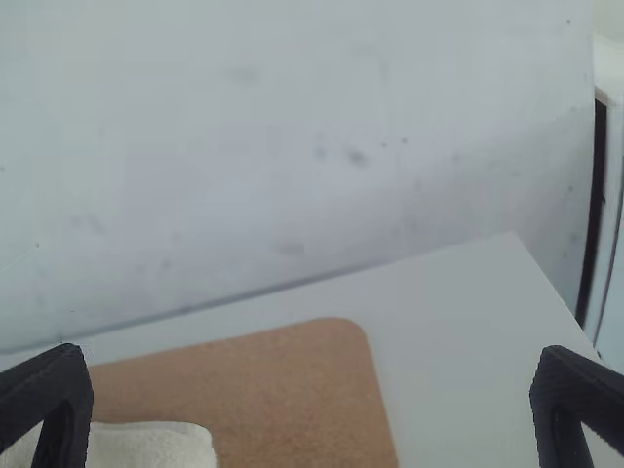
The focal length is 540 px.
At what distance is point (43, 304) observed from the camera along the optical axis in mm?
819

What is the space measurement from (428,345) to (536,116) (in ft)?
1.629

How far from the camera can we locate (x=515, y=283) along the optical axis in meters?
0.485

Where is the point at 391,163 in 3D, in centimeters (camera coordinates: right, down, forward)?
(10.5, -12.1, 77.3)

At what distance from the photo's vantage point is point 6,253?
749mm

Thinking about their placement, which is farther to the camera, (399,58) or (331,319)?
(399,58)

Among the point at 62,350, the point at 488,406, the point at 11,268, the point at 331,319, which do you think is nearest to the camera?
the point at 62,350

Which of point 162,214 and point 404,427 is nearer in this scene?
point 404,427

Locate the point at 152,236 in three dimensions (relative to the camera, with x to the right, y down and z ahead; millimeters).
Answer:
(-250, -15, 778)

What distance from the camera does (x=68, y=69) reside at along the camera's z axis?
61.1cm

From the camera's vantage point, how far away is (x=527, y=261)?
504 mm

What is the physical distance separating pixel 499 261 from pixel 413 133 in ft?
0.981

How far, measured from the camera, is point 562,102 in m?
0.756

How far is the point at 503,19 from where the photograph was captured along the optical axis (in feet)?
2.187

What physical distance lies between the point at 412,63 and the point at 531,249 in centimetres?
42.8

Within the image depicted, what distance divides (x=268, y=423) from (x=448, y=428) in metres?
0.142

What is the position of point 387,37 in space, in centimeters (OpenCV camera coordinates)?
(9.1, -27.9, 66.6)

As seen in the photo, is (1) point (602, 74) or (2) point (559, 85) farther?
(1) point (602, 74)

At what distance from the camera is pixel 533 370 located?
1.297ft

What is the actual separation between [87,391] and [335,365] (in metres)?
0.362

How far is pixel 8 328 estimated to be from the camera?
83.7cm

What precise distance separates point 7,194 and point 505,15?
2.596 feet

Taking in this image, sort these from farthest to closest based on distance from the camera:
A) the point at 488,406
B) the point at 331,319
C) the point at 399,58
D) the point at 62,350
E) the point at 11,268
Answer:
the point at 11,268, the point at 399,58, the point at 331,319, the point at 488,406, the point at 62,350
